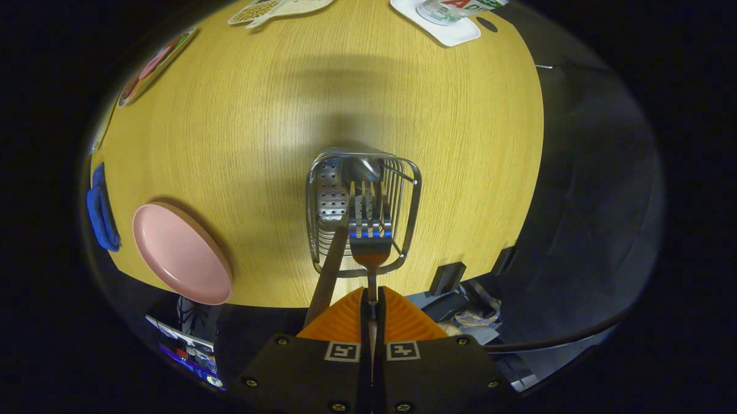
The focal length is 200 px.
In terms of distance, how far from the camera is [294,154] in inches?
7.95

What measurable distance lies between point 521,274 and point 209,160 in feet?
3.341

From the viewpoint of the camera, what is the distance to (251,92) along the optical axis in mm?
157

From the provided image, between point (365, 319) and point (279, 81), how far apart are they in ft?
0.846

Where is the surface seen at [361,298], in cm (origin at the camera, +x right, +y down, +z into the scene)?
(-0.5, 6.8, 11.6)

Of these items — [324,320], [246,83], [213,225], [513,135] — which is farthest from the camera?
[513,135]

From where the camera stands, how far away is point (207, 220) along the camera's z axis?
0.201 meters

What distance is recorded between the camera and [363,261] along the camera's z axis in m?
0.129

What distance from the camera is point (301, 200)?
0.740 ft

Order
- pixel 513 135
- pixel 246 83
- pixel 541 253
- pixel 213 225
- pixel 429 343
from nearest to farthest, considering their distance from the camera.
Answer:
pixel 429 343 → pixel 246 83 → pixel 213 225 → pixel 513 135 → pixel 541 253

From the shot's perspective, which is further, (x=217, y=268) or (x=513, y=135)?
(x=513, y=135)

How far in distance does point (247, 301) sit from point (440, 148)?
41.9 centimetres

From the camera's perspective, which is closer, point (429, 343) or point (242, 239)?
point (429, 343)

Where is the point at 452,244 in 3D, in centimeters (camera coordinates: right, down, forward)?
(14.5, 7.3, 31.8)

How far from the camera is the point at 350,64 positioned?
0.555 ft

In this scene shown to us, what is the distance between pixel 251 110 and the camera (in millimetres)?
167

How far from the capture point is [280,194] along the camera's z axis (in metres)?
0.216

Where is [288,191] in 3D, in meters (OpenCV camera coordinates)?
(-0.093, -0.020, 0.217)

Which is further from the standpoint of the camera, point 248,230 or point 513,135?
point 513,135

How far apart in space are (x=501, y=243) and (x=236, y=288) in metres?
0.530

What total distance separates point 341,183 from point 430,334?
181 millimetres

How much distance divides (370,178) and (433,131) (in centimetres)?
11.2

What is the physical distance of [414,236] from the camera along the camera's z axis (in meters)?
0.288
